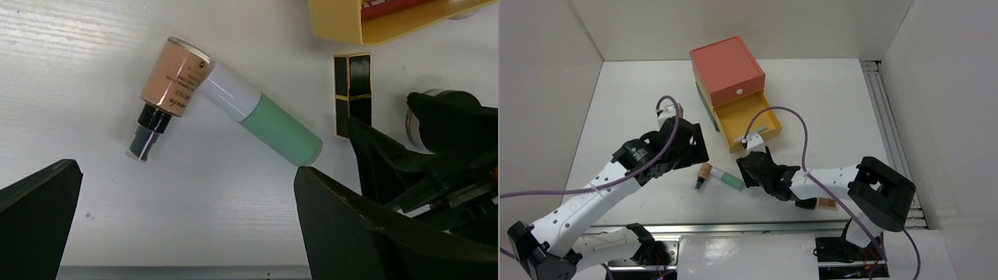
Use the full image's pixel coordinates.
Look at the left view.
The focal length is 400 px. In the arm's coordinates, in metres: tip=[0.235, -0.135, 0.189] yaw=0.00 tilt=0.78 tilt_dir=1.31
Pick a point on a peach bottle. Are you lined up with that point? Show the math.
Peach bottle: at (173, 82)
Going straight down, the gripper lands at: (144, 120)
Error right in the image ≈ 0.021 m
Error up in the image ≈ 0.029 m
Image right, in the arm's axes = (cos(yaw), sin(yaw)) = (cos(0.00), sin(0.00)) = (1.000, 0.000)
Image up, in the arm's axes = (-sin(yaw), cos(yaw)) = (0.000, 1.000)
Move = error right · image right + error up · image up = 0.021 · (1.000, 0.000) + 0.029 · (0.000, 1.000) = (0.021, 0.029) m
New position = tip + move = (0.235, -0.135) + (0.021, 0.029) = (0.256, -0.106) m
Distance to move = √(0.021² + 0.029²) = 0.036 m
Lined up (within 0.02 m)? 0.036 ≥ 0.02, so no
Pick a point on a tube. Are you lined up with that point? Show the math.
Tube: at (267, 118)
Going straight down, the gripper lands at: (144, 120)
Error right in the image ≈ 0.097 m
Error up in the image ≈ 0.001 m
Image right, in the arm's axes = (cos(yaw), sin(yaw)) = (cos(0.00), sin(0.00)) = (1.000, 0.000)
Image up, in the arm's axes = (-sin(yaw), cos(yaw)) = (0.000, 1.000)
Move = error right · image right + error up · image up = 0.097 · (1.000, 0.000) + 0.001 · (0.000, 1.000) = (0.097, 0.001) m
New position = tip + move = (0.235, -0.135) + (0.097, 0.001) = (0.332, -0.134) m
Distance to move = √(0.097² + 0.001²) = 0.097 m
Lined up (within 0.02 m)? 0.097 ≥ 0.02, so no
